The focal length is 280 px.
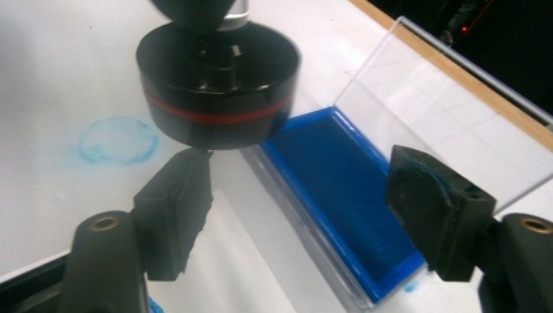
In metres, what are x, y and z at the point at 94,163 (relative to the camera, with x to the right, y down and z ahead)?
(-0.114, 0.005, 0.178)

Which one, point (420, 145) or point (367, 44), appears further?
point (367, 44)

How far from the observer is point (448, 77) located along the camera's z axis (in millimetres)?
370

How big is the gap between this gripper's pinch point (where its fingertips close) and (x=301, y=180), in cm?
7.5

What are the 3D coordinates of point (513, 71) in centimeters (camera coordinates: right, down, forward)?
(111.9, -40.3, 132.8)

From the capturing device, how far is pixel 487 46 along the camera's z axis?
4.650 feet

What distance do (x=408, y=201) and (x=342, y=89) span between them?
22.2cm

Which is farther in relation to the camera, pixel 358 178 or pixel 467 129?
pixel 467 129

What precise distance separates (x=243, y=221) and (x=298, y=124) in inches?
3.45

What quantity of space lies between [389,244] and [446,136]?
6.59 inches

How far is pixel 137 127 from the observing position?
0.668ft

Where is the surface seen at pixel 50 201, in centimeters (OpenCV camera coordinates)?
(-12.6, 2.5, 15.7)

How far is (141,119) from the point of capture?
0.209 m

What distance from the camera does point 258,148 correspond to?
0.201 metres

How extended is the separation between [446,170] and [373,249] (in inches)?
3.83

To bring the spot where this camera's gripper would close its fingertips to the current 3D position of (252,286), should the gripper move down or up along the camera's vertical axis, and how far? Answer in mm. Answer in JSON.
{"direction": "down", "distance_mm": 63}

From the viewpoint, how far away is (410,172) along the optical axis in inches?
3.47

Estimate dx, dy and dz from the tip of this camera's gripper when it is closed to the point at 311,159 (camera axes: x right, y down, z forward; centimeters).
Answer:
(1.6, -0.4, 8.8)

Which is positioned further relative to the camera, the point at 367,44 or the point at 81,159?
the point at 367,44

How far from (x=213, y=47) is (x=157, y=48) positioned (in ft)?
0.056

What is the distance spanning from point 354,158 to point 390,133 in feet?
0.249

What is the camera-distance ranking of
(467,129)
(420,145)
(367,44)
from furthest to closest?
(367,44), (467,129), (420,145)

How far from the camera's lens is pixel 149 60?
0.265 ft

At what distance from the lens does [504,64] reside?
1.358m

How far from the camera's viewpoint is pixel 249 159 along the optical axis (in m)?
0.206

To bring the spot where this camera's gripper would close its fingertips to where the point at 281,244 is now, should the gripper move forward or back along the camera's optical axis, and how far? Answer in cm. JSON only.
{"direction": "forward", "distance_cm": 5.8}

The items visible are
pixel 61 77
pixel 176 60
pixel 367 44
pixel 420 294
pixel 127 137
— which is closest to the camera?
pixel 176 60
